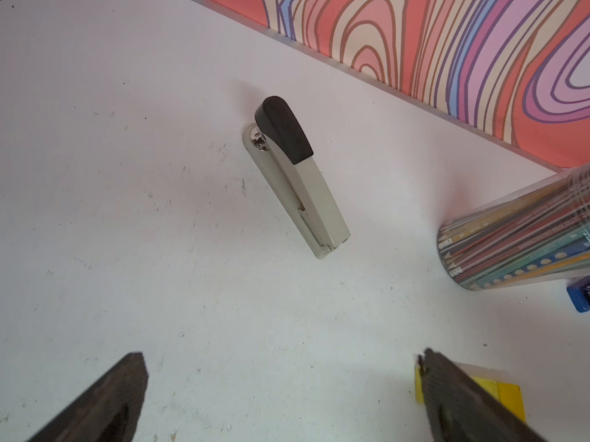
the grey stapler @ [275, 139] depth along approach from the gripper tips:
19.8 cm
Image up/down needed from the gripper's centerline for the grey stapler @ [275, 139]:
Up
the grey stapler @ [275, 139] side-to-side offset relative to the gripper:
Left 0.6 cm
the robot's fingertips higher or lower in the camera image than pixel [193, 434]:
Higher
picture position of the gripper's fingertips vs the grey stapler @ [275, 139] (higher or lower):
Lower
